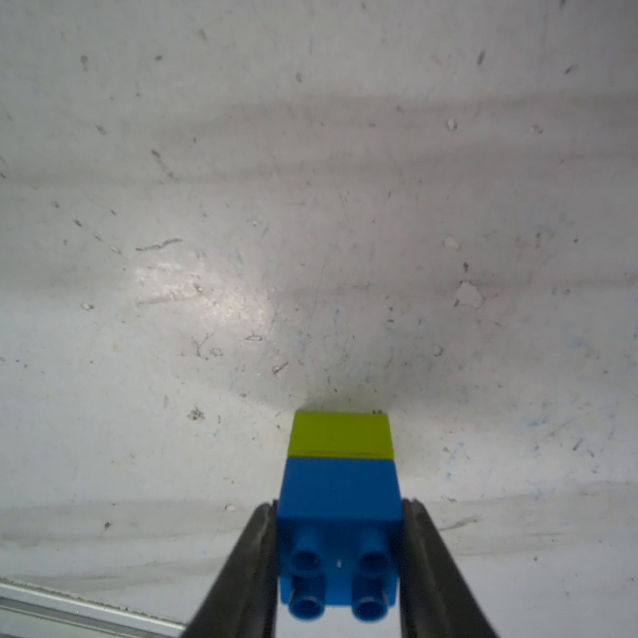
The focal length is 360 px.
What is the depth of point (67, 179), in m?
0.094
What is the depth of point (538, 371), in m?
0.111
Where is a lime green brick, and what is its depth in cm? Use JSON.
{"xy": [342, 437], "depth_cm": 10.8}
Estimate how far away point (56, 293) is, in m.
0.106
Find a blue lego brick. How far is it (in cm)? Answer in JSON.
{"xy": [339, 529], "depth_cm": 8.5}
